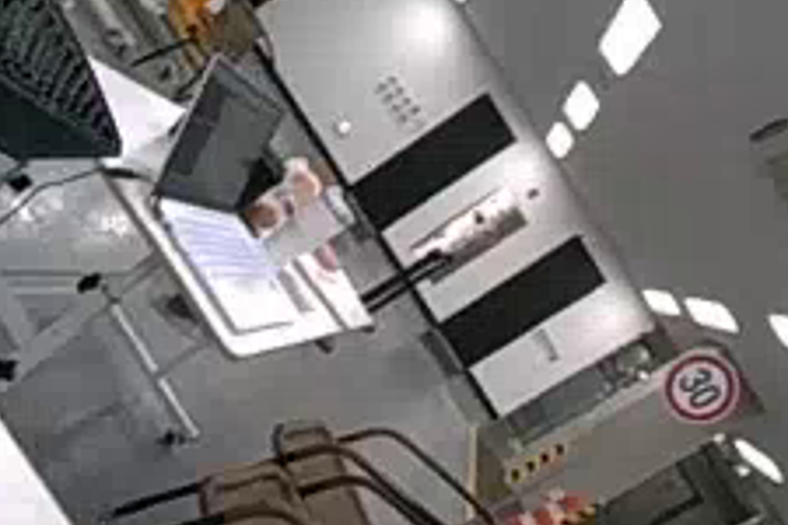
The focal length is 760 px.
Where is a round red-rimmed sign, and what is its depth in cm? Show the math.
Position in the image: (702, 386)
Edge pixels: (667, 386), (740, 386)
Size in the image = 740 − 667 = 73 px
Real size ≈ 45.1 cm
Distance = focal length × real size / size in the image = 760 × 45.1 / 73 = 469.5 cm
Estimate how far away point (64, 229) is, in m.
2.551
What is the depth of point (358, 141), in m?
8.308
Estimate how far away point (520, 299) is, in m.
9.252
